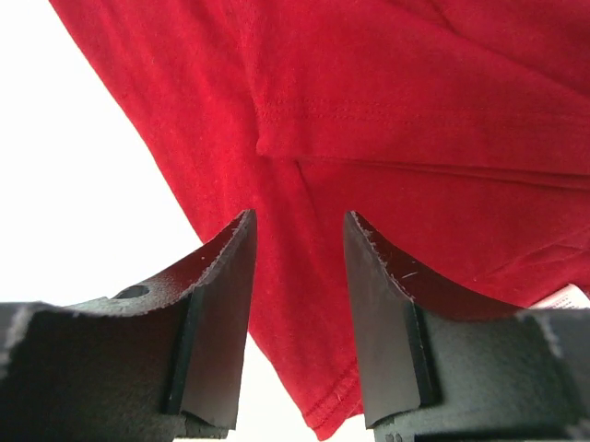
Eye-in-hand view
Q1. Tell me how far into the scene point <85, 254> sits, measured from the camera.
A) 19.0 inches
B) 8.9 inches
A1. B) 8.9 inches

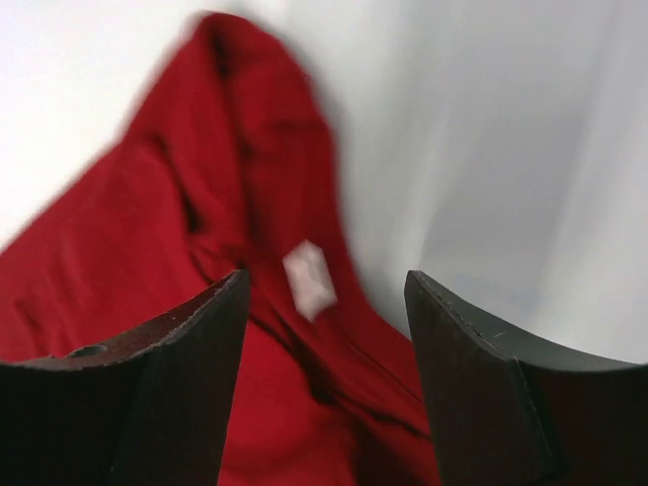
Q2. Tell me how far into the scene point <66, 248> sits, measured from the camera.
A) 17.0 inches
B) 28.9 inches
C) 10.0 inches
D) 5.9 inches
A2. C) 10.0 inches

